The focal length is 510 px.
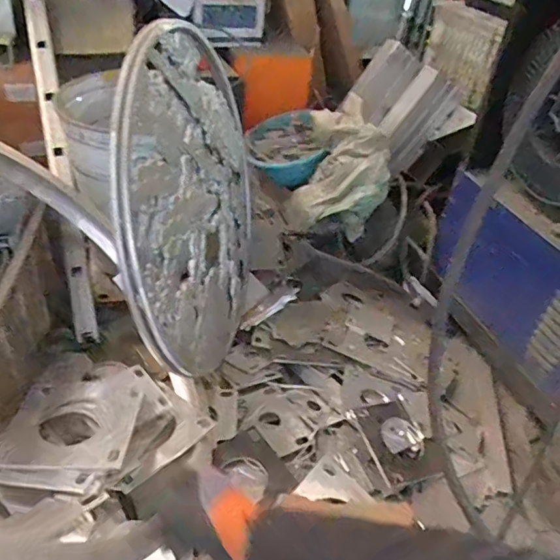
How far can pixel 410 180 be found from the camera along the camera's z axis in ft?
4.346

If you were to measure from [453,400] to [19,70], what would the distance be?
3.818 ft

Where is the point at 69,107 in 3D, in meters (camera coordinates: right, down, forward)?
(-0.400, -0.328, 0.965)

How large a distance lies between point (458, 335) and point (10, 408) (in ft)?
2.776

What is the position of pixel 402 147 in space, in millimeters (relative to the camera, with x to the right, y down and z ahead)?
(326, -353, 1355)

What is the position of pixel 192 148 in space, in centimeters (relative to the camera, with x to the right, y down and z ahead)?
(-14.5, -21.9, 84.4)

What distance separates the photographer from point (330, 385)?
92.9cm

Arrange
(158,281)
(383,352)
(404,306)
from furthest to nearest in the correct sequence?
(404,306) > (383,352) > (158,281)

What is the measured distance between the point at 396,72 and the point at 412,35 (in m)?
0.493

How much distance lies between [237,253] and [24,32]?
0.666 meters

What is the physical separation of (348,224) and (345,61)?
2.423 ft

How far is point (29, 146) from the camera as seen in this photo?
3.943 ft

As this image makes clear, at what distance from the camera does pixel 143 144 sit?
0.658m

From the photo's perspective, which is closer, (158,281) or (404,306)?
(158,281)

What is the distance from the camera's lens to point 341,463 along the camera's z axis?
81.4cm

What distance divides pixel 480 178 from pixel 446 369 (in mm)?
381

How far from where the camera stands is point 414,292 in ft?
3.699

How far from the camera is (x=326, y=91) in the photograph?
159.6 cm

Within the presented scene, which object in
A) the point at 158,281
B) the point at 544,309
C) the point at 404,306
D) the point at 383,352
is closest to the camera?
the point at 158,281

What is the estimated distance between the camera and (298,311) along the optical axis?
1.058 m

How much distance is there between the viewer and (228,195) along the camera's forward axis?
1.006m

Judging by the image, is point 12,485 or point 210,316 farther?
point 210,316

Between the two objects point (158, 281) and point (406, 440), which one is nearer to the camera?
point (158, 281)
